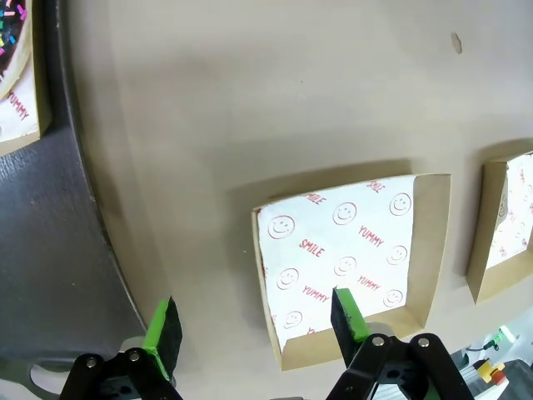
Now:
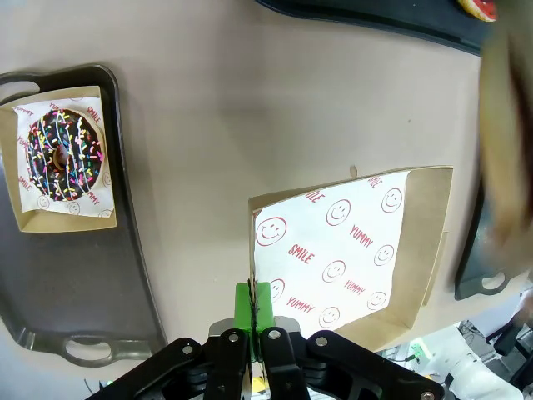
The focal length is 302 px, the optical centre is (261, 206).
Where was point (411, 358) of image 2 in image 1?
[490, 345]
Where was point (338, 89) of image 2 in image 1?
out of view
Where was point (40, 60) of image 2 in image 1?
out of view
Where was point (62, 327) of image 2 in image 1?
[20, 346]
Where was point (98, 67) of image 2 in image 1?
out of view
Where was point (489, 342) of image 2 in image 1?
out of view
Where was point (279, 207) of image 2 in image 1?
moved
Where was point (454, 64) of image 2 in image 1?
out of view
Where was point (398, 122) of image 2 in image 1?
out of view
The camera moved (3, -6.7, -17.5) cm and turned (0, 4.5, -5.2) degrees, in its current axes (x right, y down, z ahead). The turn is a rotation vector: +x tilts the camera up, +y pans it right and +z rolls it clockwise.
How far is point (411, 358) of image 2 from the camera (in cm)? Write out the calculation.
Match in image 1: (490, 345)
Lens distortion: too large to triangulate
Estimated depth ~ 73.4 cm
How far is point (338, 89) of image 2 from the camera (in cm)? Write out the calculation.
Match in image 1: out of view, so can't triangulate
Estimated depth ~ 31.4 cm
